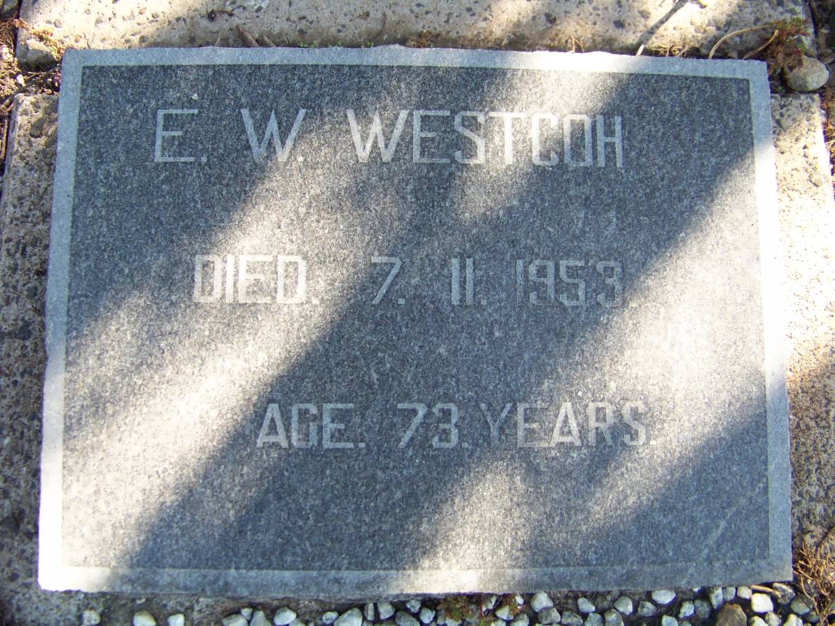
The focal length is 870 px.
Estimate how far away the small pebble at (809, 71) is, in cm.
80.4
